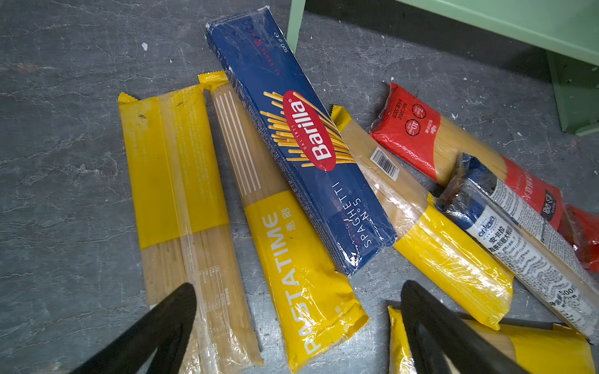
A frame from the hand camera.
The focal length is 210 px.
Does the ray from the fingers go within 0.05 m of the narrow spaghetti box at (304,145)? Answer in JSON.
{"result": true}
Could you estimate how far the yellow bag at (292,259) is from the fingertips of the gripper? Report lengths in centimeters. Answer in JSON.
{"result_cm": 11.3}
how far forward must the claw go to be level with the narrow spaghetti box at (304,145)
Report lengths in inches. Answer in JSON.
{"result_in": 5.3}
